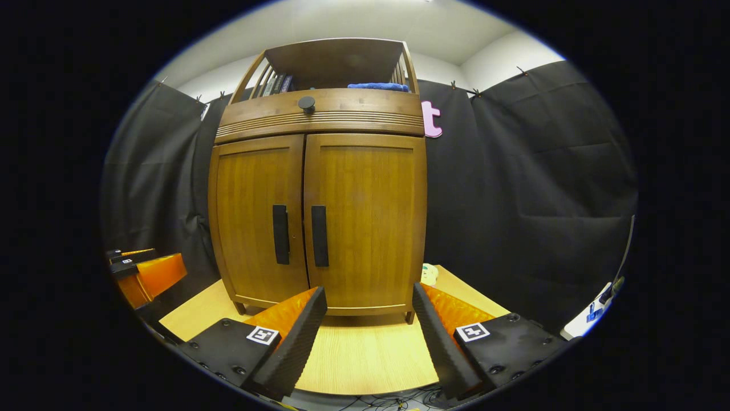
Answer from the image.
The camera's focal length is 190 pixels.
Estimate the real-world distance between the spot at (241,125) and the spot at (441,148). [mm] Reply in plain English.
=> Measured in 3D, the distance from the spot at (241,125) to the spot at (441,148) is 997 millimeters.
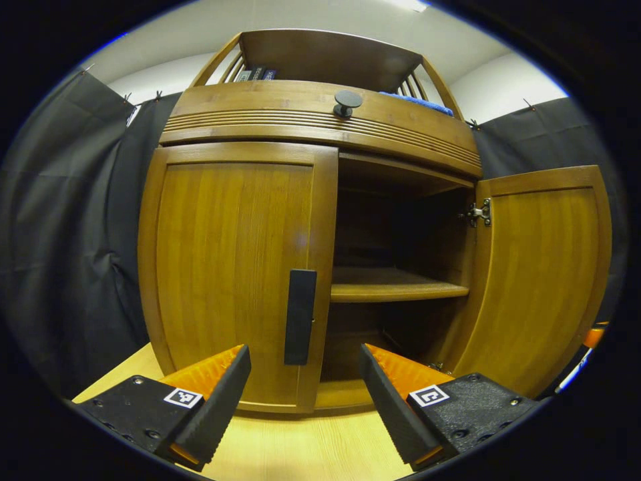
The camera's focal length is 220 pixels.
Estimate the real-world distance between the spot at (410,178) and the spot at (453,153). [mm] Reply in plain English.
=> Measured in 3D, the distance from the spot at (410,178) to the spot at (453,153) is 103 millimeters.
